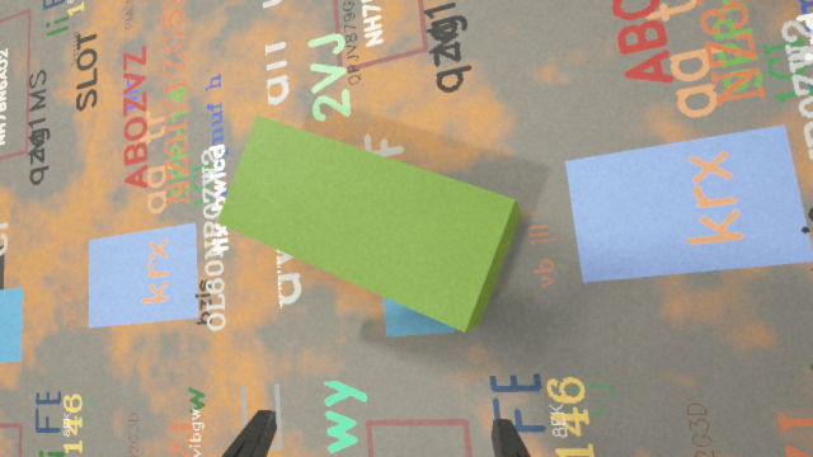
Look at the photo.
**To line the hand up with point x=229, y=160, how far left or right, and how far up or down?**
Move 2.9 in left and 2.3 in up to align with point x=229, y=160.

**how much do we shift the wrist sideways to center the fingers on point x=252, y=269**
Estimate: 2.3 in left.

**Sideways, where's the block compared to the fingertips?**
That's 0.2 in left.

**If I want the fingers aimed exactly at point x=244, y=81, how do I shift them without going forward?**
Slide 2.7 in left and 3.5 in up.

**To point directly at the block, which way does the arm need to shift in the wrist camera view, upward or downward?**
The gripper should go up.

